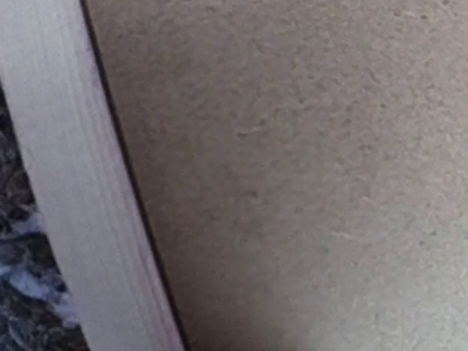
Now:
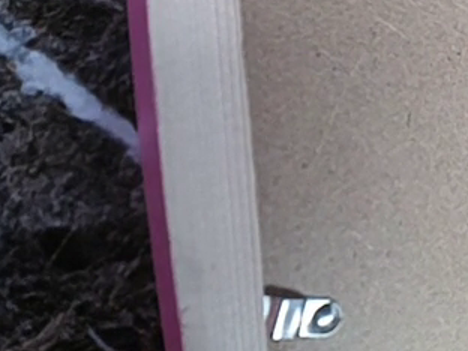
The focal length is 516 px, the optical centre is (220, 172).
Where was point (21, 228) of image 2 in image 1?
out of view
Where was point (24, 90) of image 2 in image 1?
[66, 325]
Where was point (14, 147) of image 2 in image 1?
out of view
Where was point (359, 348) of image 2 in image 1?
out of view
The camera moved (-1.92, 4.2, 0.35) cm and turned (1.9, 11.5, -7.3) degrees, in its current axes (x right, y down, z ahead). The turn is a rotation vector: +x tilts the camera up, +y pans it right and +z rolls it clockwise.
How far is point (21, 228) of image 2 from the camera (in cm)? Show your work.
Match in image 1: out of view, so can't triangulate
Depth ≈ 8.6 cm
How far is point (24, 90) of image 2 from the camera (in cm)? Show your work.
Match in image 1: (66, 325)
Lens distortion: too large to triangulate
Depth ≈ 8.3 cm
